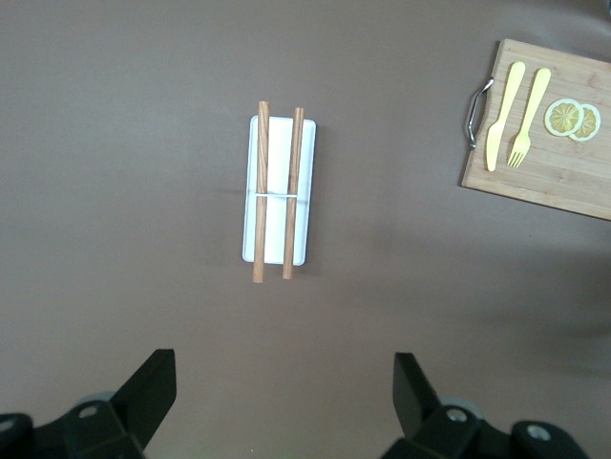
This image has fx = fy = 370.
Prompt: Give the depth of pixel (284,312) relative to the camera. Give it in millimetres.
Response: I'd say 654 millimetres.

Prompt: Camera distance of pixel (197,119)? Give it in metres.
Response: Depth: 0.605 metres.

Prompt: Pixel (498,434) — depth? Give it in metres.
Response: Close to 0.106 metres.

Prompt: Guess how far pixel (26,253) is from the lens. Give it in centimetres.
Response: Approximately 63.0 centimetres.

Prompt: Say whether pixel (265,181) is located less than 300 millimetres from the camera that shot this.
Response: no

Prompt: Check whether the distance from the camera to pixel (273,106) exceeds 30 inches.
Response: no

